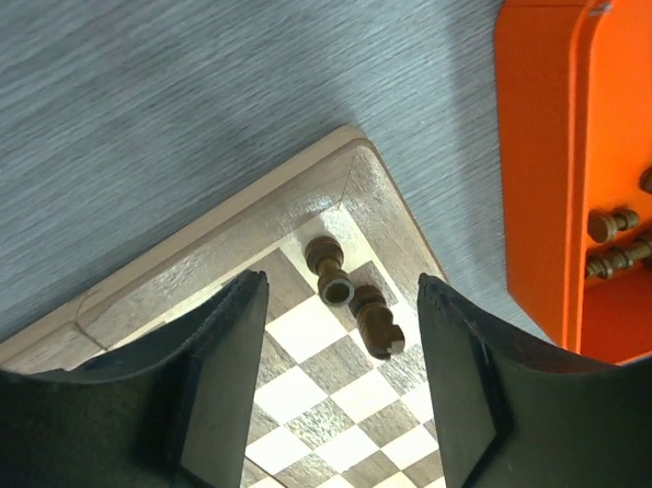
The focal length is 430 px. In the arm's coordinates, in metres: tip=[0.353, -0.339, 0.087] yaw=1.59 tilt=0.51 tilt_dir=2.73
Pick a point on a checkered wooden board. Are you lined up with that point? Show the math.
Checkered wooden board: at (342, 417)
Going straight down, the gripper lands at: (323, 239)
Error right in the picture ≈ 0.010 m
Error up in the picture ≈ -0.116 m
Picture right, in the arm's axes = (cos(yaw), sin(yaw)) = (cos(1.59), sin(1.59)) = (-0.019, 1.000)
Picture up, in the arm's axes = (-sin(yaw), cos(yaw)) = (-1.000, -0.019)
Move = error right × picture right + error up × picture up = 0.010 × (-0.019, 1.000) + (-0.116) × (-1.000, -0.019) = (0.116, 0.012) m
New position = tip + move = (0.353, -0.339) + (0.116, 0.012) = (0.469, -0.327) m
Length of the move = √(0.116² + 0.012²) = 0.117 m
Lined up (within 0.02 m)? 0.117 ≥ 0.02, so no
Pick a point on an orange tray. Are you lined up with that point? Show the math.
Orange tray: at (599, 27)
Going straight down, the gripper lands at: (323, 239)
Error right in the picture ≈ 0.085 m
Error up in the picture ≈ 0.081 m
Picture right, in the arm's axes = (cos(yaw), sin(yaw)) = (cos(1.59), sin(1.59)) = (-0.019, 1.000)
Picture up, in the arm's axes = (-sin(yaw), cos(yaw)) = (-1.000, -0.019)
Move = error right × picture right + error up × picture up = 0.085 × (-0.019, 1.000) + 0.081 × (-1.000, -0.019) = (-0.083, 0.083) m
New position = tip + move = (0.353, -0.339) + (-0.083, 0.083) = (0.270, -0.256) m
Length of the move = √((-0.083)² + 0.083²) = 0.117 m
Lined up (within 0.02 m)? 0.117 ≥ 0.02, so no
